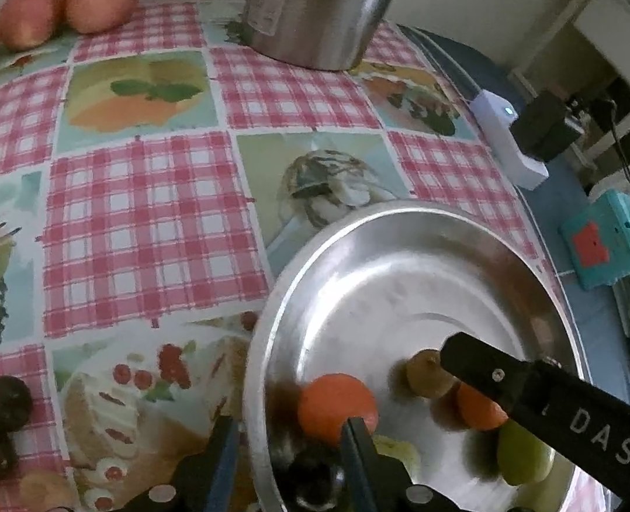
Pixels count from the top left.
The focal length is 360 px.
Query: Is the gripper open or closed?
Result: It is open.
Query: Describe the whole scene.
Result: A table is covered with a patterned cloth that mixes checks with pictures of food. A shiny metal bowl holding several round fruits sits on it, with a metal container and more fruit further back. A white power strip with a black plug is near the edge of the table.
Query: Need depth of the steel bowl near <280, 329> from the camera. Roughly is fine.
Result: 6 inches
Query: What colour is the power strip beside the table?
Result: White
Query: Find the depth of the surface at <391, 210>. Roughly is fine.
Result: 8 inches
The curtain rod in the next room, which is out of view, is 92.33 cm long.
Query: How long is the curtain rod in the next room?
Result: The curtain rod is 92.33 cm long.
